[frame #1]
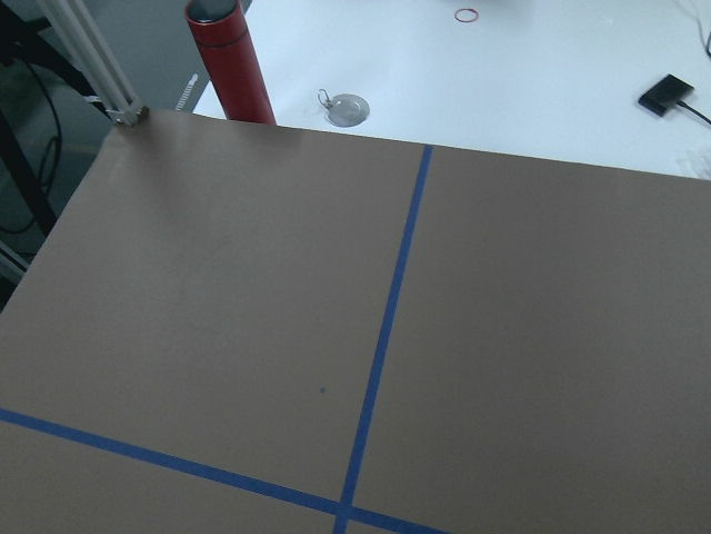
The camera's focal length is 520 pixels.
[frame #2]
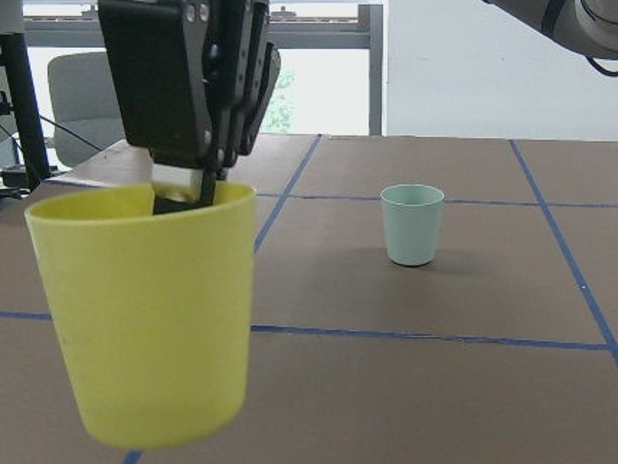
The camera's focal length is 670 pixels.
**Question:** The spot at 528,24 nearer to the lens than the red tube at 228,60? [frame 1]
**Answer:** nope

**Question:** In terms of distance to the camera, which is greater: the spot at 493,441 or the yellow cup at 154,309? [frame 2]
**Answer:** the spot at 493,441

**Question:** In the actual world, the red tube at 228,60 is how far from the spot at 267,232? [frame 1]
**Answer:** 8.3 inches

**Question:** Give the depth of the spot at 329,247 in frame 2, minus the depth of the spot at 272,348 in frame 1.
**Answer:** 14.8 inches

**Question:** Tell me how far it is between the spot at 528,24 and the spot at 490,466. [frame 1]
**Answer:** 28.7 inches

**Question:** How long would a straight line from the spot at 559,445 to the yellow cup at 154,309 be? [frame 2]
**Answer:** 15.2 inches

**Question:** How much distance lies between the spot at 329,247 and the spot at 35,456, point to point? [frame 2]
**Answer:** 17.4 inches

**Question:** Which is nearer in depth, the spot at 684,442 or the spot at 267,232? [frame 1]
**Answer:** the spot at 684,442

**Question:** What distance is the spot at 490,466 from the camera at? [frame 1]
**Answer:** 16.8 inches

